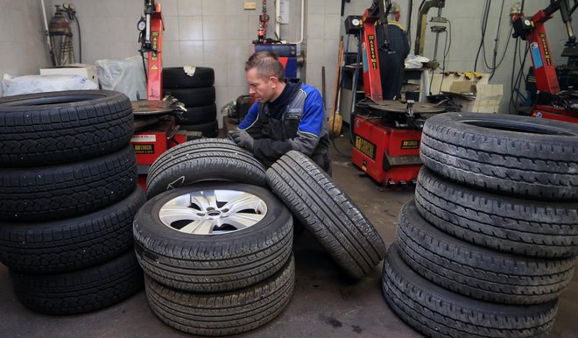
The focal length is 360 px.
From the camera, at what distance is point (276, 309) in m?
1.66

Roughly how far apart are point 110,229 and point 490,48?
22.2 feet

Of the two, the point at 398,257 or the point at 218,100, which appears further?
the point at 218,100

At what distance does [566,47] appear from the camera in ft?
17.0

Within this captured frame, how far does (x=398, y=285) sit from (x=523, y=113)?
15.8 ft

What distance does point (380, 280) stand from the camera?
2016 millimetres

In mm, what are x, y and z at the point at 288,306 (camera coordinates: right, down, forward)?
(-2, 679, 1777)

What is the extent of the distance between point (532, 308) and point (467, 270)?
0.34 m

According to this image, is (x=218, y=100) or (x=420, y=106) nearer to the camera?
(x=420, y=106)

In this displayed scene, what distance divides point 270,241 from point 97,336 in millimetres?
866

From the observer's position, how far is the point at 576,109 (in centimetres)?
407

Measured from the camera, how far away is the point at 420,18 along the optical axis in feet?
18.1

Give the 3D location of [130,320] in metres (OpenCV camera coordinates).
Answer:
(-0.74, 0.70, 1.67)

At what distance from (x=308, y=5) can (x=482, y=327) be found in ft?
15.3

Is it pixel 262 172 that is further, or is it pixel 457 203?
pixel 262 172

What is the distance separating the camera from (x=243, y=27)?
5.38 m

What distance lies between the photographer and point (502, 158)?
1.34 m

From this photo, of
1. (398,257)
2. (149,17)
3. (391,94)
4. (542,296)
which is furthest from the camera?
(391,94)

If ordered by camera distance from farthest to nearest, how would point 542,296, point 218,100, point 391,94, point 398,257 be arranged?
point 218,100 > point 391,94 > point 398,257 > point 542,296

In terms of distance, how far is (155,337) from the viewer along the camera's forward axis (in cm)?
156

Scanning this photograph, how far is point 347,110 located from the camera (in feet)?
18.2

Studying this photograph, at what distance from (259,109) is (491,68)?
557cm

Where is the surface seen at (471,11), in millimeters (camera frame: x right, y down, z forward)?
(3063, -2637, 6020)
